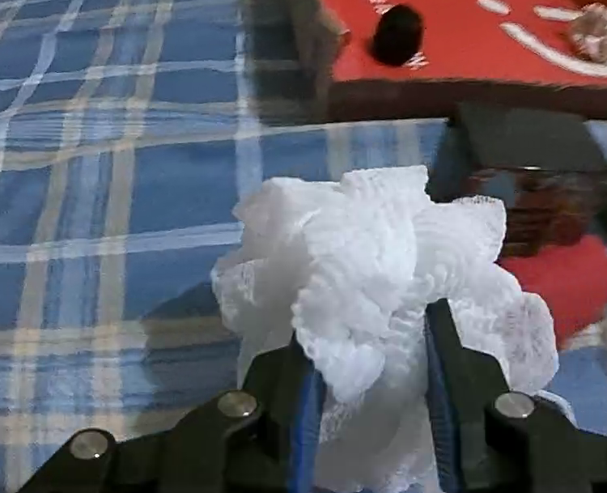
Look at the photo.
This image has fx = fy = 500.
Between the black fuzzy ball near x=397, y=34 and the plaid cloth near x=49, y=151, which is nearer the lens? The plaid cloth, by the look of it.
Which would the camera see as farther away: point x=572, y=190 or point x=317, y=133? Point x=317, y=133, I'd say.
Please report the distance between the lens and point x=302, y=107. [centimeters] About 28.4 cm.
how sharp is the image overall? It's a bit soft, with fine detail smeared in places.
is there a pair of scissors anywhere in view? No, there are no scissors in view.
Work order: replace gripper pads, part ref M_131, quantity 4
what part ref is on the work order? The part ref is M_131.
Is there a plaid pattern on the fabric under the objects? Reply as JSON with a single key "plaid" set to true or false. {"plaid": true}
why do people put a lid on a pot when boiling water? A lid traps heat and steam, so the water boils faster.
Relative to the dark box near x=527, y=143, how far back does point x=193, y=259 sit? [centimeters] Point x=193, y=259 is farther by 3.5 cm.
